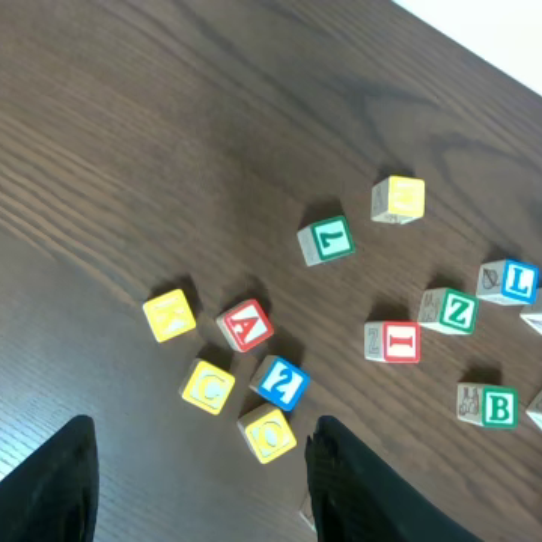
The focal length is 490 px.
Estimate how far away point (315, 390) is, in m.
0.389
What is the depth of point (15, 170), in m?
0.379
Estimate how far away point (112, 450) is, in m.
0.365
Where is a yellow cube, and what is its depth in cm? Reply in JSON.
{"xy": [167, 307], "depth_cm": 35.2}
